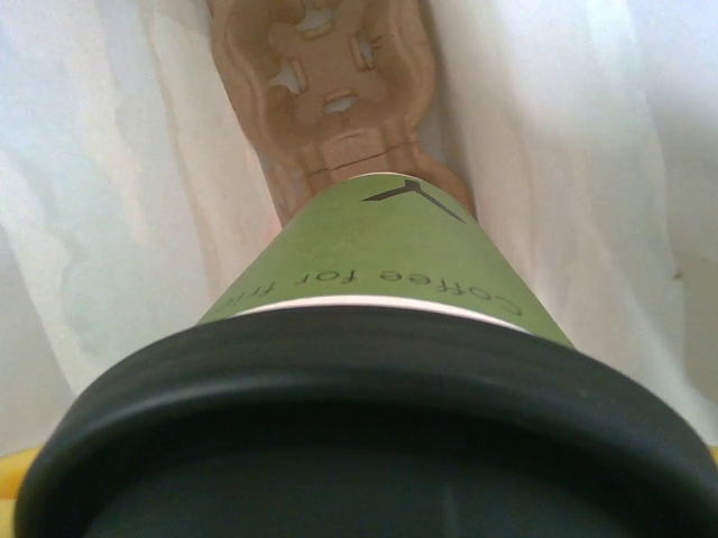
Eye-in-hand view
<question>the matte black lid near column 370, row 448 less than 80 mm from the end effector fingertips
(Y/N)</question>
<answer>Y</answer>
